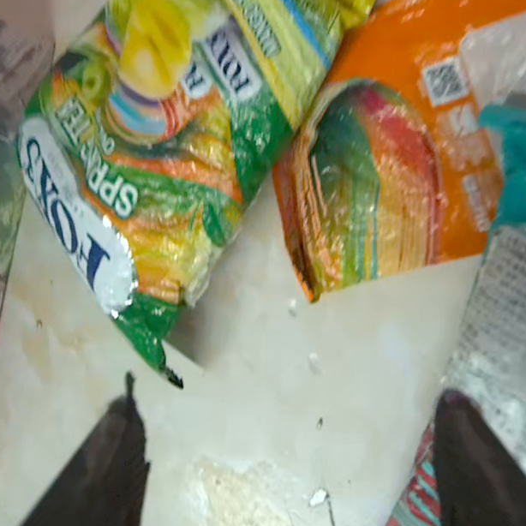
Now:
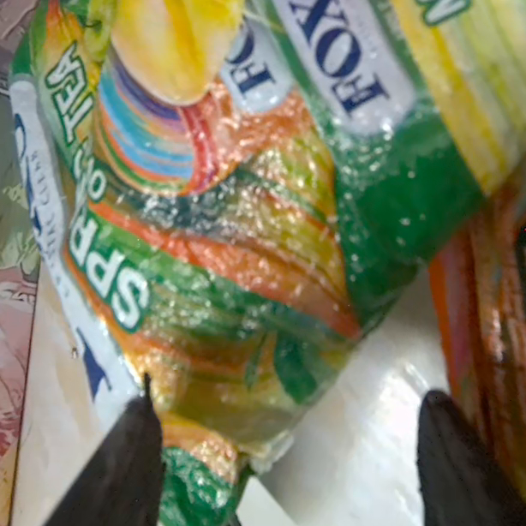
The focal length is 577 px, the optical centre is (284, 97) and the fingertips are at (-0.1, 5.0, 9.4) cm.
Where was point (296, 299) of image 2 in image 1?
[214, 184]
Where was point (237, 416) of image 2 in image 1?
[181, 258]
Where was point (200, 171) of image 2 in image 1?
[169, 127]
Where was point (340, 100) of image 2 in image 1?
[233, 87]
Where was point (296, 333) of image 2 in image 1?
[213, 203]
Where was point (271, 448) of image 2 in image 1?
[197, 283]
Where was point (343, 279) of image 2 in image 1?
[236, 171]
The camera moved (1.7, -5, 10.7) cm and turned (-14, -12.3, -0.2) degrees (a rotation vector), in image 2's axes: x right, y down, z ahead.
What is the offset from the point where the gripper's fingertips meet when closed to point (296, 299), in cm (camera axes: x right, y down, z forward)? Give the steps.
Match in image 1: (214, 184)
Lens distortion: small
Corrected for the turn = (214, 184) rotated by (14, 12.3, 0.2) degrees = (339, 42)
Disparity in y = 42 − 299 = -257 px
Pixels from centre = 42 − 97 = -55 px
Depth = (focal length × move down − pixels from centre × move ahead) / disparity = (577 × (-5) − (-55) × 10.7) / (-257) = (-2885 − (-588.5)) / (-257) = -2296.5 / (-257) = 8.9 cm
Right of the camera ≈ 0.2 cm
Down from the camera ≈ 2.9 cm
From the fingertips = (right, down, depth) − fingertips = (0.2, 2.9, 8.9) − (-0.1, 5.0, 9.4) = (0.3, -2.1, -0.5) cm
Between the fingers? no
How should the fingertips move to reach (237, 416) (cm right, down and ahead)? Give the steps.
Match in image 1: (181, 258)
Lens distortion: small
Corrected for the turn = (181, 258) rotated by (14, 12.3, 0.2) degrees = (308, 111)
Disparity in y = 111 − 416 = -305 px
Pixels from centre = 111 − 97 = 14 px
Depth = (focal length × move down − pixels from centre × move ahead) / disparity = (577 × (-5) − 14 × 10.7) / (-305) = (-2885 − 149.8) / (-305) = -3034.8 / (-305) = 10.0 cm
Right of the camera ≈ -0.8 cm
Down from the camera ≈ 5.2 cm
From the fingertips = (right, down, depth) − fingertips = (-0.8, 5.2, 10.0) − (-0.1, 5.0, 9.4) = (-0.7, 0.2, 0.6) cm
Between the fingers? yes
